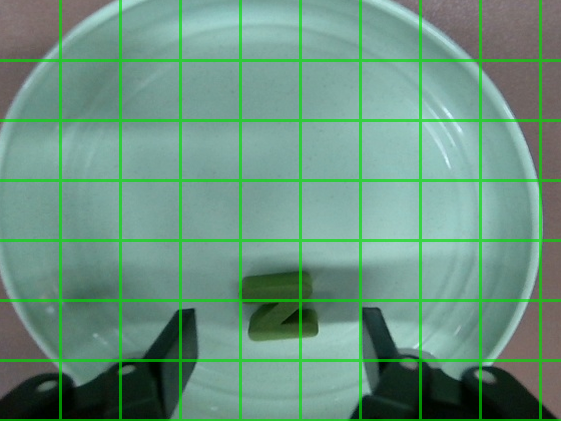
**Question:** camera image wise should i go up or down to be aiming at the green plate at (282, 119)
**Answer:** Go up.

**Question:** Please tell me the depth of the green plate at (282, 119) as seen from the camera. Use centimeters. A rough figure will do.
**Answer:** About 14 cm.

